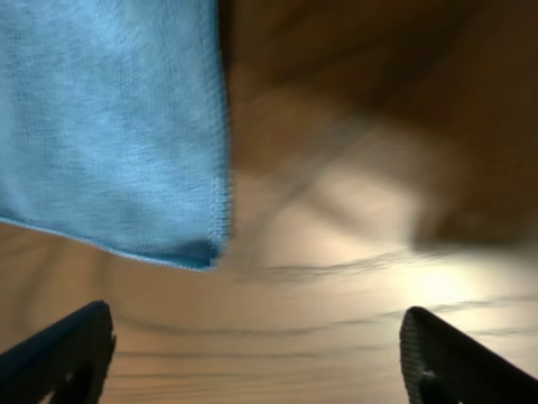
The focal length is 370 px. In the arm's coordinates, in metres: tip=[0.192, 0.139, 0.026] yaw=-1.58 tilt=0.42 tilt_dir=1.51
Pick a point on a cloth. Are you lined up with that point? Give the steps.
Cloth: at (64, 128)
Spot straight below the gripper: (300, 259)
Offset right in the picture ~ -0.101 m
Offset up in the picture ~ 0.037 m
Picture right, in the arm's axes = (cos(yaw), sin(yaw)) = (cos(-1.58), sin(-1.58)) = (-0.009, -1.000)
Picture up, in the arm's axes = (-sin(yaw), cos(yaw)) = (1.000, -0.009)
Move = offset right * picture right + offset up * picture up = -0.101 * (-0.009, -1.000) + 0.037 * (1.000, -0.009) = (0.038, 0.101) m
Goal = tip + move = (0.192, 0.139) + (0.038, 0.101) = (0.230, 0.240) m
Length of the move = sqrt(0.038**2 + 0.101**2) = 0.108 m
Lined up (within 0.02 m)? 0.108 >= 0.02, so no
